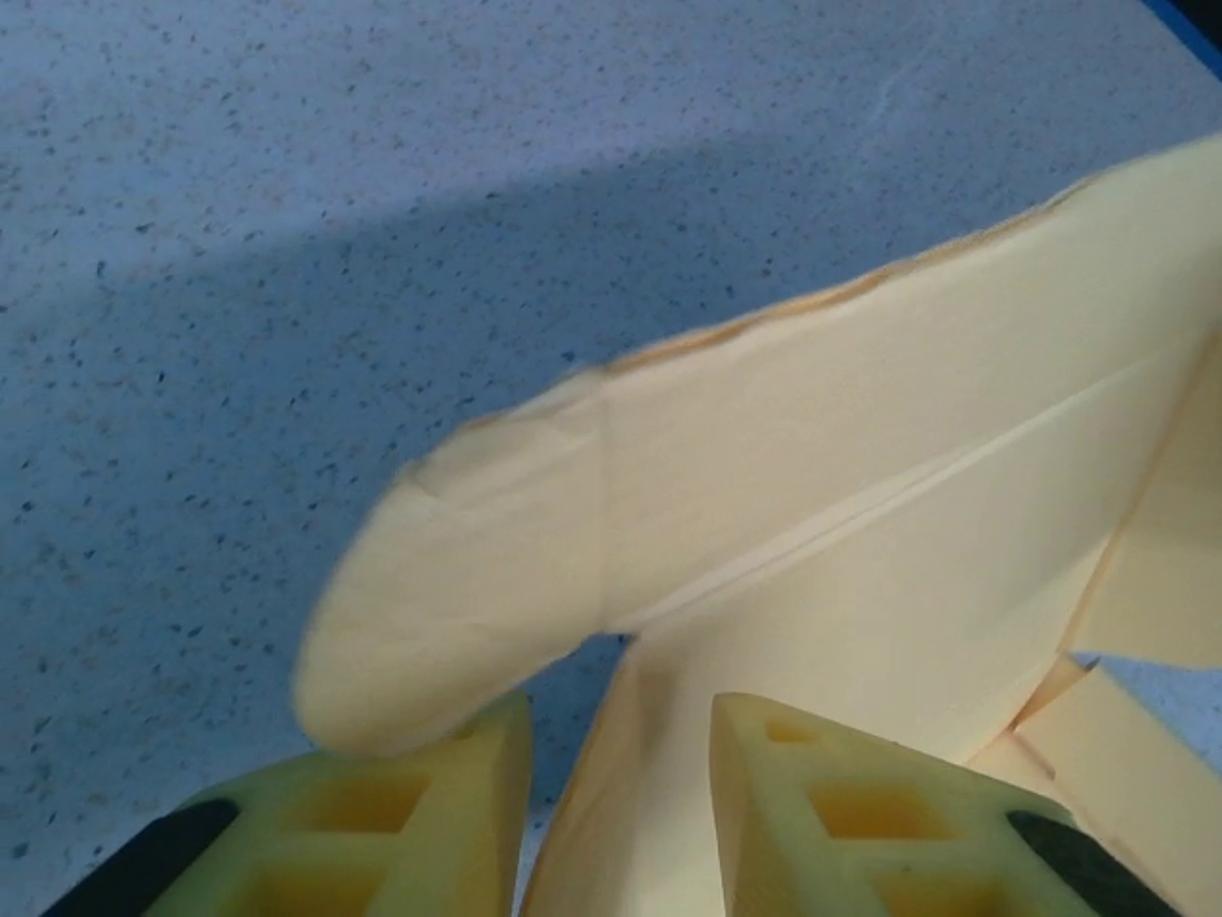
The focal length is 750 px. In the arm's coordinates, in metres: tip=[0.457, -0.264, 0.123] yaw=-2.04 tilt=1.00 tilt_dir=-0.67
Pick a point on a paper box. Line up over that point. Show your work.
Paper box: pixel (863, 505)
Going straight down, the gripper lands at: (616, 733)
Error right in the image ~ 0.034 m
Error up in the image ~ 0.031 m
Image right, in the arm's axes = (cos(yaw), sin(yaw)) = (cos(-2.04), sin(-2.04)) = (-0.452, -0.892)
Image up, in the arm's axes = (-sin(yaw), cos(yaw)) = (0.892, -0.452)
Move = error right * image right + error up * image up = 0.034 * (-0.452, -0.892) + 0.031 * (0.892, -0.452) = (0.012, -0.044) m
Goal = tip + move = (0.457, -0.264) + (0.012, -0.044) = (0.469, -0.308) m
Distance to move = sqrt(0.012**2 + (-0.044)**2) = 0.046 m
Lined up before moving (within 0.02 m)? 0.046 >= 0.02, so no
